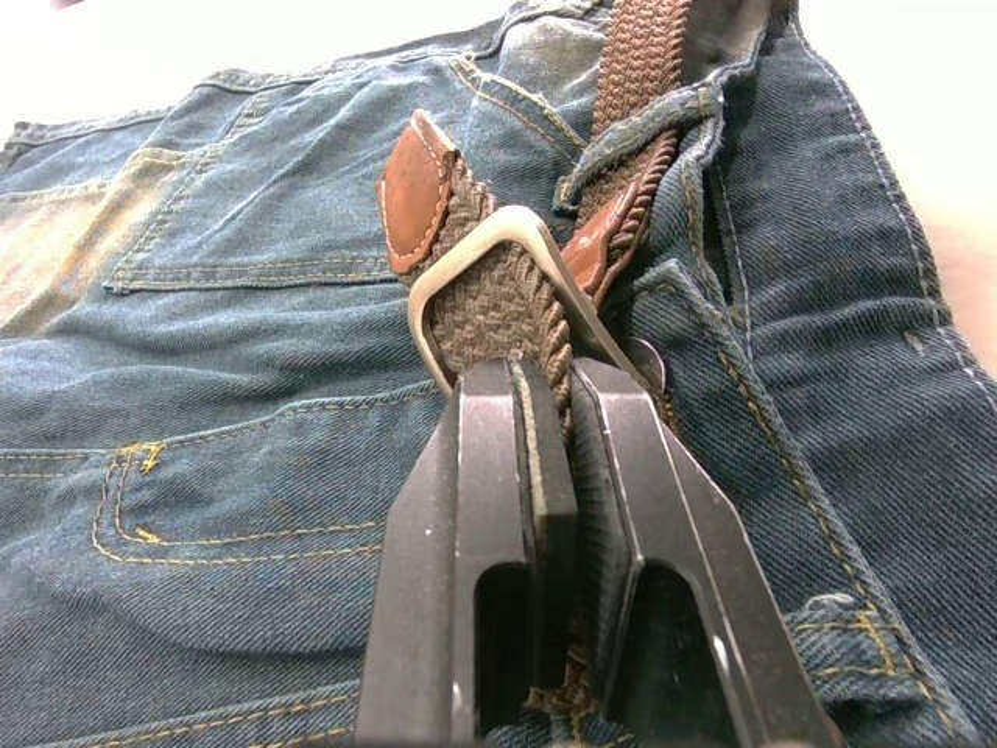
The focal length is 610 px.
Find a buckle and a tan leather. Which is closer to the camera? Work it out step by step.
Buckle: at (517, 225), depth ≈ 10.1 cm
Tan leather: at (413, 186), depth ≈ 13.0 cm
Compare the depths: 10.1 < 13.0
Closer: buckle
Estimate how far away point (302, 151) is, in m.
0.28
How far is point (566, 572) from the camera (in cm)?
6.3
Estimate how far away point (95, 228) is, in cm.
29.8
